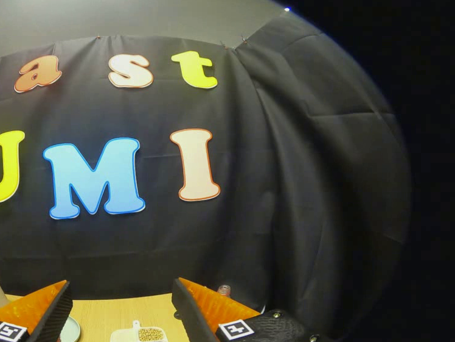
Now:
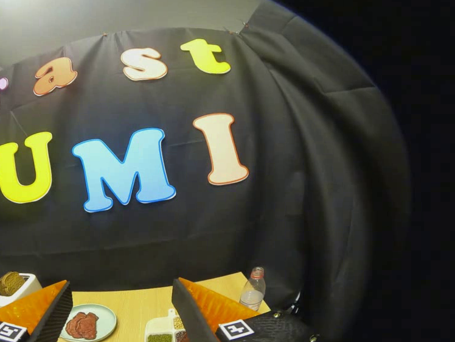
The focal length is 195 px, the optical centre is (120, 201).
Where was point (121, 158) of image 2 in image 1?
[93, 166]
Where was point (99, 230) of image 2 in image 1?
[63, 238]
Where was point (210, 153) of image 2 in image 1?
[183, 169]
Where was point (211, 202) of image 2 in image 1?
[180, 217]
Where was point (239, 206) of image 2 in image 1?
[208, 222]
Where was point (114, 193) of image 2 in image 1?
[81, 201]
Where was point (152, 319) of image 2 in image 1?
[117, 330]
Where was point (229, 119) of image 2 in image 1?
[206, 135]
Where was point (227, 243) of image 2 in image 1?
[192, 258]
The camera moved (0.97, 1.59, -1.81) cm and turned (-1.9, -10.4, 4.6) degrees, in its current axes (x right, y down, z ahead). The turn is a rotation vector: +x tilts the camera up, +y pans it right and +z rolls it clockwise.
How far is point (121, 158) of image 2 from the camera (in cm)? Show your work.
Same point in image 1: (93, 166)
Lens distortion: too large to triangulate
Depth by eye: about 69.4 cm
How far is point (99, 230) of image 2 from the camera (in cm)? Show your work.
Same point in image 1: (63, 238)
Lens distortion: too large to triangulate
Depth by eye: about 73.2 cm
